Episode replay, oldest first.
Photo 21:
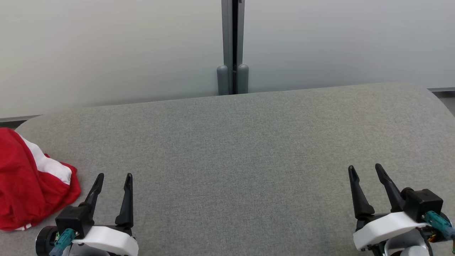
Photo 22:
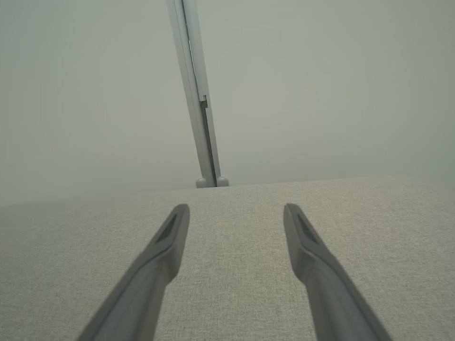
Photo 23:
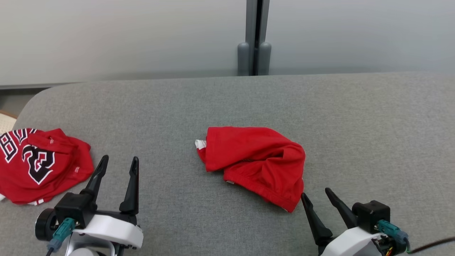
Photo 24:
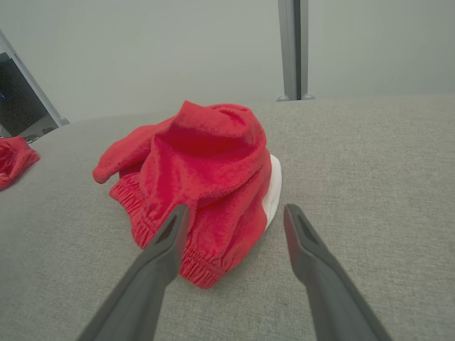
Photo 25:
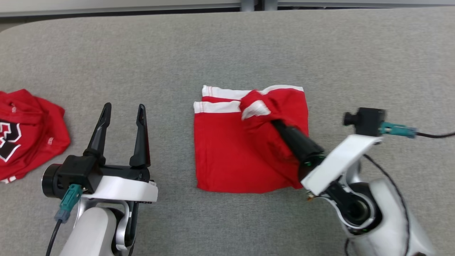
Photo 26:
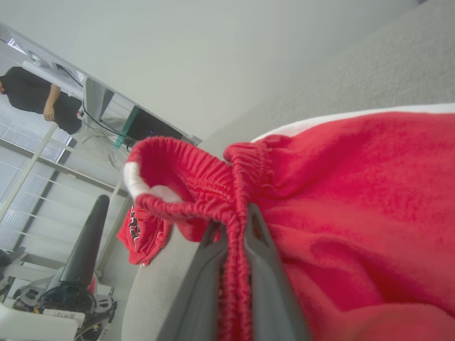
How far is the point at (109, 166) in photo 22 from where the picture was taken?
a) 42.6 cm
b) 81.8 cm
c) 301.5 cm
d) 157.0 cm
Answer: b) 81.8 cm
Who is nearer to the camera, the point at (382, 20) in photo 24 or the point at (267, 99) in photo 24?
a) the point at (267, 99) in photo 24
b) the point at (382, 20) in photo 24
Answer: b) the point at (382, 20) in photo 24
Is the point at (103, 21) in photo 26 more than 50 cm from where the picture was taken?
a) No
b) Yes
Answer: b) Yes
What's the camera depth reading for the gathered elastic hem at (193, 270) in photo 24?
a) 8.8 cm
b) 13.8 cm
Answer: b) 13.8 cm
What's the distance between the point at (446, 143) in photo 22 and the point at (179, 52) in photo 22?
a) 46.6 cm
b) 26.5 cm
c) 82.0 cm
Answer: c) 82.0 cm
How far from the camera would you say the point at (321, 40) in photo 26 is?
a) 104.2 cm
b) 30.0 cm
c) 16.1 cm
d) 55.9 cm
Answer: d) 55.9 cm
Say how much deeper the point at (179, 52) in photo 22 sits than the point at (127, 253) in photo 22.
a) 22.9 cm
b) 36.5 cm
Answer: b) 36.5 cm
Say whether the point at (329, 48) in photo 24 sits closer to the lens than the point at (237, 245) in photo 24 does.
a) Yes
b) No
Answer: b) No
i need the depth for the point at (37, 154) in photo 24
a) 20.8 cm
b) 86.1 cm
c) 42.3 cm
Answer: c) 42.3 cm
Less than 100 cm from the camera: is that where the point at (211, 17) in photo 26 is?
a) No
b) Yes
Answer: b) Yes
